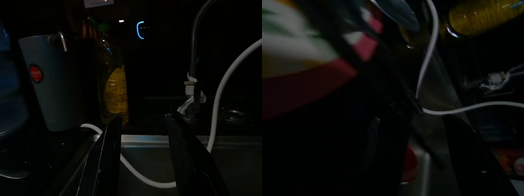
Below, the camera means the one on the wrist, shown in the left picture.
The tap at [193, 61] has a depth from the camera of 0.40 metres.
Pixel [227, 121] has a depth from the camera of 0.42 metres.
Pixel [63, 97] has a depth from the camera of 0.42 metres.
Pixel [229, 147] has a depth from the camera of 0.38 metres.
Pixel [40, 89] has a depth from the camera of 0.41 metres.
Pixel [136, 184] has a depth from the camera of 0.41 metres.
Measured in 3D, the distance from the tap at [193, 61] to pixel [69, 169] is 0.37 metres.
